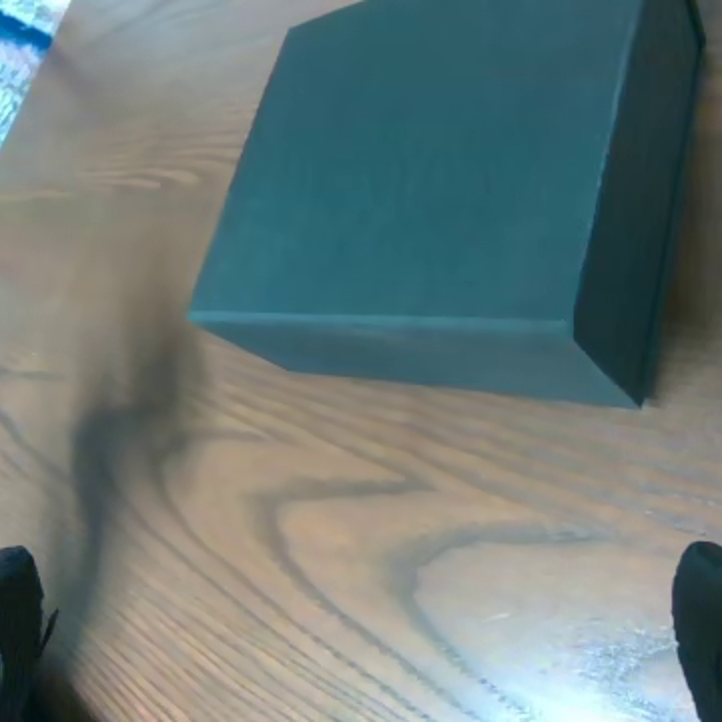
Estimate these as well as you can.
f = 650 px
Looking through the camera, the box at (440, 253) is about 0.24 m away.
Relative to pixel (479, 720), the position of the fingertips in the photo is higher.
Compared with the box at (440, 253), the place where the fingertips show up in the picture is lower.
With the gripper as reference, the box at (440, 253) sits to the right.
